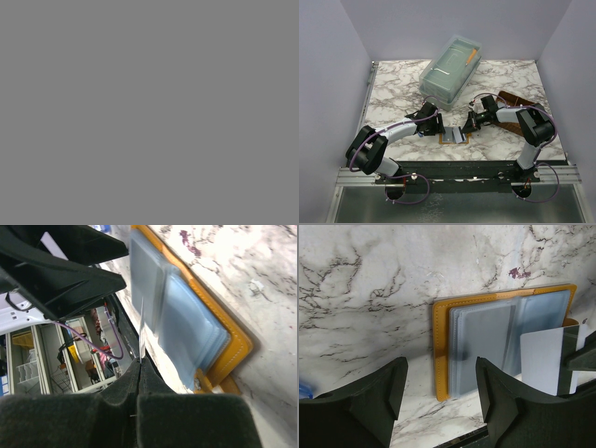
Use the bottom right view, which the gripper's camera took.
<question>Is the pale credit card at 542,360 right of the gripper or left of it?</question>
<answer>Right.</answer>
<question>Operator check: the card holder at 484,329 left or right of TCP?</question>
<answer>Right.</answer>
<question>Would the pale credit card at 542,360 remain out ahead of the end effector after it moves 3 centimetres forward? (yes/no)</question>
<answer>No.</answer>
